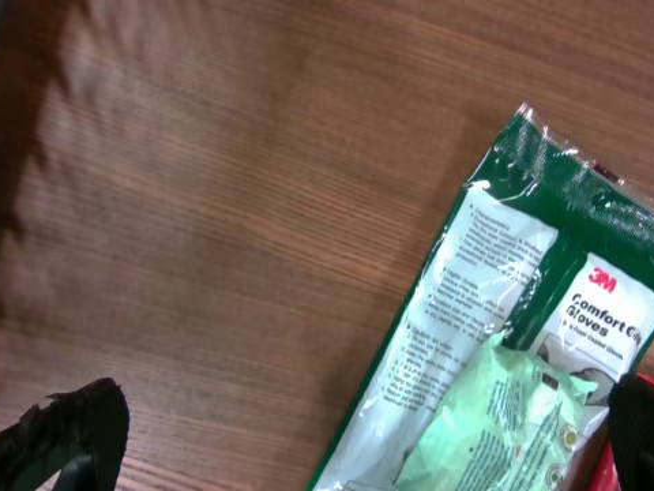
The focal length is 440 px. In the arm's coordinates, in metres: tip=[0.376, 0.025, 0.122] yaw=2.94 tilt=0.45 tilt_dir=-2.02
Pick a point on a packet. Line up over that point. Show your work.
Packet: at (560, 259)
Where the gripper would land: (345, 305)
Error right in the image ≈ 0.111 m
Error up in the image ≈ 0.025 m
Image right, in the arm's axes = (cos(yaw), sin(yaw)) = (cos(2.94), sin(2.94)) = (-0.980, 0.200)
Image up, in the arm's axes = (-sin(yaw), cos(yaw)) = (-0.200, -0.980)
Move = error right × image right + error up × image up = 0.111 × (-0.980, 0.200) + 0.025 × (-0.200, -0.980) = (-0.114, -0.002) m
Target = tip + move = (0.376, 0.025) + (-0.114, -0.002) = (0.262, 0.023) m
Distance to move = √((-0.114)² + (-0.002)²) = 0.114 m
Already lined up (within 0.02 m)? 0.114 ≥ 0.02, so no
